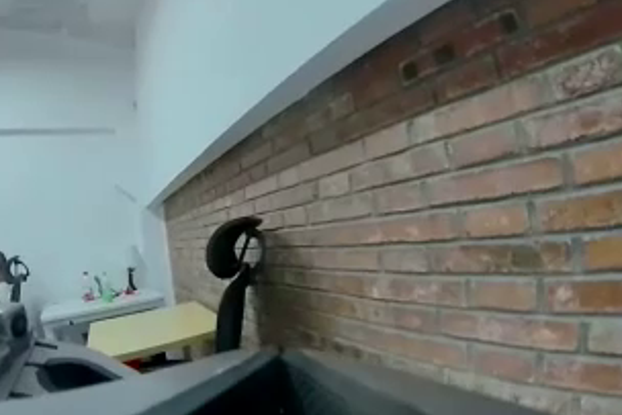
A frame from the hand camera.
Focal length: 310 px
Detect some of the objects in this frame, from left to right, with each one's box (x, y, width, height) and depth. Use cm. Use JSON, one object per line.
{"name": "yellow table", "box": [88, 303, 129, 57], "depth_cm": 113.8}
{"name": "black office chair", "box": [205, 217, 59, 135], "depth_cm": 75.3}

